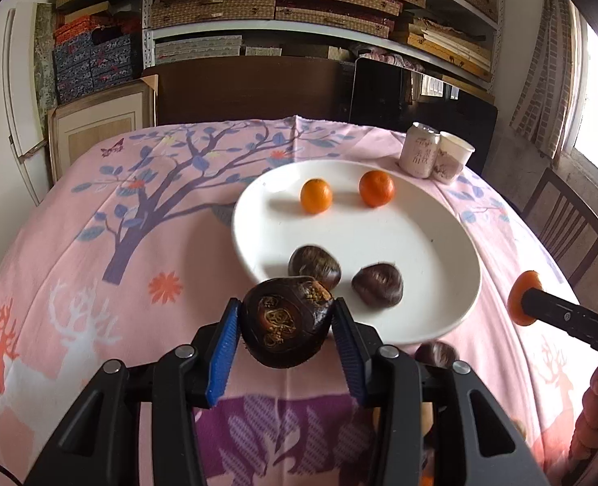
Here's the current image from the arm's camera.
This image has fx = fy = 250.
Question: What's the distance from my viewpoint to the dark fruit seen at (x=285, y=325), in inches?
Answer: 4.1in

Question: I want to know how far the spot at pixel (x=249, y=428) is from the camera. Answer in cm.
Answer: 12.5cm

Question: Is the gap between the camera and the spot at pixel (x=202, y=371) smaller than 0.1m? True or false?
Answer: true

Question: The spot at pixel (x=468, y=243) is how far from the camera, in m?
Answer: 0.234m

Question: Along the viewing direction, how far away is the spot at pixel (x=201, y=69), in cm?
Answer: 81.8cm

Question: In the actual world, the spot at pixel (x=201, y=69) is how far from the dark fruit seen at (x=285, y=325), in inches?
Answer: 44.4in

